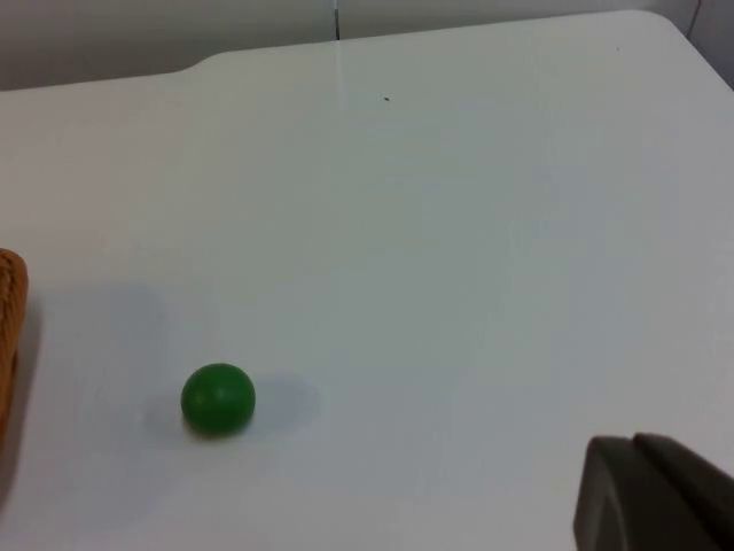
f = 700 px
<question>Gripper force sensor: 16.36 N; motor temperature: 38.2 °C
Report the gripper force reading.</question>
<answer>The gripper force is 16.36 N.</answer>
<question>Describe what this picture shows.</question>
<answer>A green ball sits on a white tabletop, with part of a brown object at the left edge and a dark gripper part at the lower right.</answer>
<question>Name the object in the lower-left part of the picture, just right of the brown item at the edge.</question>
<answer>It is a green ball.</answer>
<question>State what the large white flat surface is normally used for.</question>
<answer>Putting things on</answer>
<question>How far would I have to move to get from the ball @ x=219, y=397 to the surface at x=389, y=57 in a straight line? No need to be exact. Write numbers in words.</question>
<answer>eighteen inches</answer>
<question>What's the camera depth reading for the ball @ x=219, y=397? No need to be exact. Write numbers in words.</question>
<answer>seventeen inches</answer>
